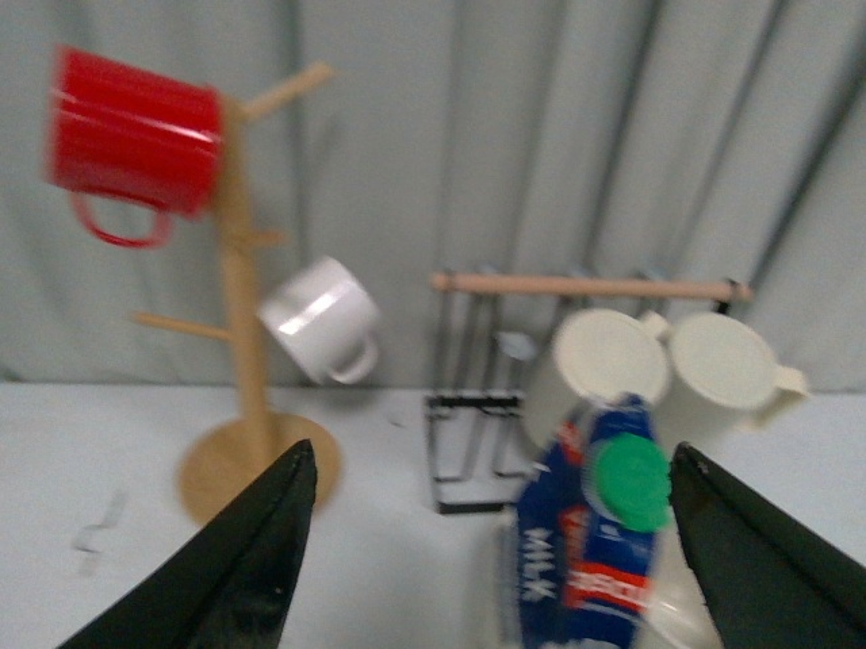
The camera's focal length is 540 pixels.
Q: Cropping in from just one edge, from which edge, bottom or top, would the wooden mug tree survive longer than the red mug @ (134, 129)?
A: Top
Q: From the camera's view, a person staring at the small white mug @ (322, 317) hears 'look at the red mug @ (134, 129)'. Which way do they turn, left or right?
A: Left
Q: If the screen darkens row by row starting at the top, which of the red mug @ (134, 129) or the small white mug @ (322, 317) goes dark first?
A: The red mug
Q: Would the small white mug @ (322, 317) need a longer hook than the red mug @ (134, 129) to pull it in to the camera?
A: Yes
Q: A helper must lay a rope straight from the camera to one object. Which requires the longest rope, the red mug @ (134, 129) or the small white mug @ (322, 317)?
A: The small white mug
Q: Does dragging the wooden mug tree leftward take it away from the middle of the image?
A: Yes
